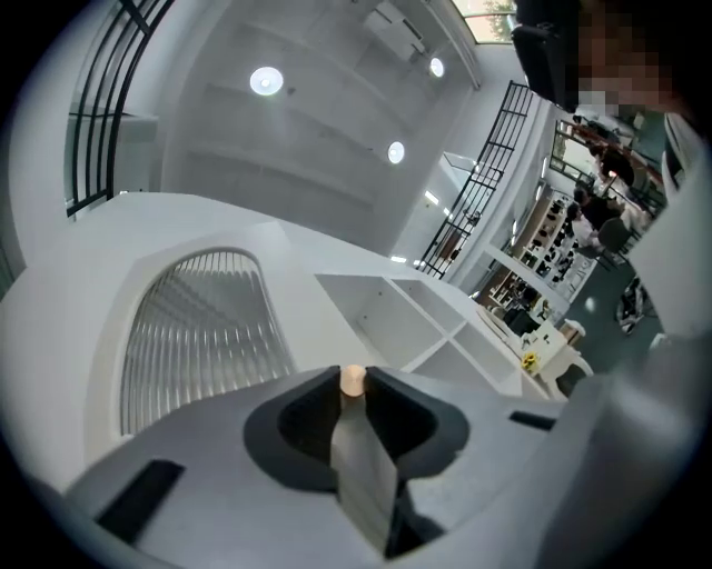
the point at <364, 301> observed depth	67 centimetres
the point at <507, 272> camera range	539 centimetres
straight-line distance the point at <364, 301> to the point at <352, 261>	76 centimetres
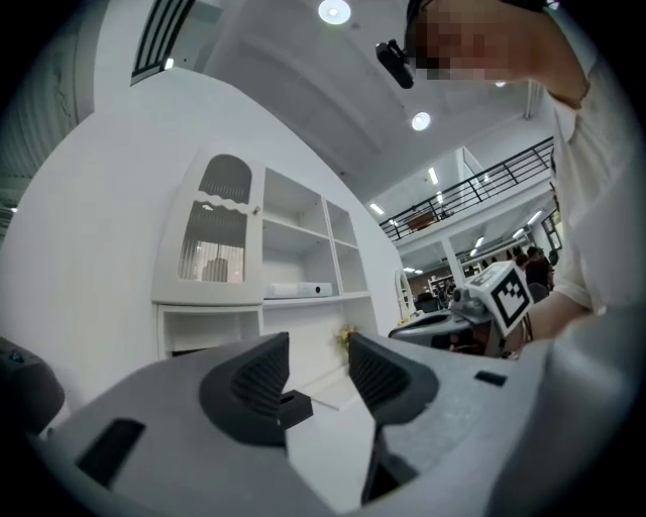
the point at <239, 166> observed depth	54 centimetres
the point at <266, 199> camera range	87 centimetres
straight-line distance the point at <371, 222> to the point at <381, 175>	400 centimetres
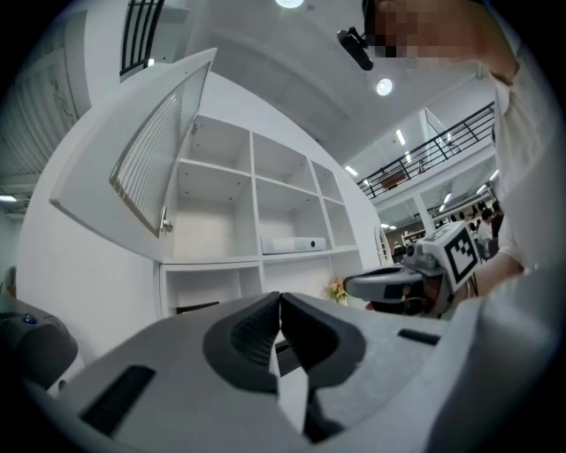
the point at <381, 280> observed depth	14 centimetres
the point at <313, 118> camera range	393 centimetres
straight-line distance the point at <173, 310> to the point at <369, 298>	49 centimetres
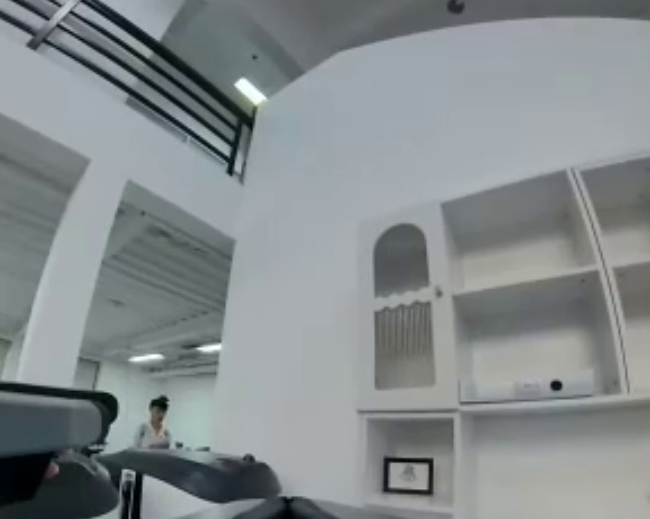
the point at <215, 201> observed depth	210 centimetres
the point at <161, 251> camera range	257 centimetres
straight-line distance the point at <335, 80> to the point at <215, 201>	118 centimetres
